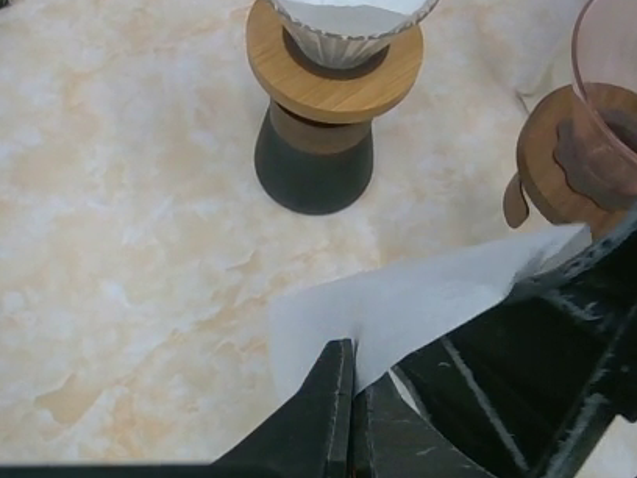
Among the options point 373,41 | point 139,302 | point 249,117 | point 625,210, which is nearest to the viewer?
point 373,41

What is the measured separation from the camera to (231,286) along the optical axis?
1.428 ft

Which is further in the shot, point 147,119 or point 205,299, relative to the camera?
point 147,119

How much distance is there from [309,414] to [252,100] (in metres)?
0.429

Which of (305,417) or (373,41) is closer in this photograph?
(305,417)

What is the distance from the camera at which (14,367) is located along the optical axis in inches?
15.84

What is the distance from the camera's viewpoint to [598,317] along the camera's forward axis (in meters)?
0.116

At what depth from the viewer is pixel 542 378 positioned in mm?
136

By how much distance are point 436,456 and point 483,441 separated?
7.5 cm

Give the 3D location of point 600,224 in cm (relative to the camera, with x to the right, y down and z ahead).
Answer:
(14.7, -0.8, 31.1)

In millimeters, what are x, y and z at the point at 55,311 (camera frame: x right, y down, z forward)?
(-179, 50, 420)

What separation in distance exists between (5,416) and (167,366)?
0.105 metres

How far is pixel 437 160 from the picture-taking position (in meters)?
0.490

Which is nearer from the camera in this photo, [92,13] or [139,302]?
[139,302]

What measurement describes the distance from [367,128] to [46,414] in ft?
0.910

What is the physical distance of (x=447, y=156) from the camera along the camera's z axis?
1.613 feet

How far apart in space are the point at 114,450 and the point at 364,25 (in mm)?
295

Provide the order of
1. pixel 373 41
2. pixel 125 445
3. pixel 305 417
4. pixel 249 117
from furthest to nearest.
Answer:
1. pixel 249 117
2. pixel 125 445
3. pixel 373 41
4. pixel 305 417

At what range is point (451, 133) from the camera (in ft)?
1.643

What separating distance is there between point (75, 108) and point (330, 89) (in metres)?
0.247

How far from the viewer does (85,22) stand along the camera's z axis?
0.519 m

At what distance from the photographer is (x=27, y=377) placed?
0.400 m

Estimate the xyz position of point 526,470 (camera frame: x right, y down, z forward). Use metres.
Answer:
(0.048, 0.053, 0.134)
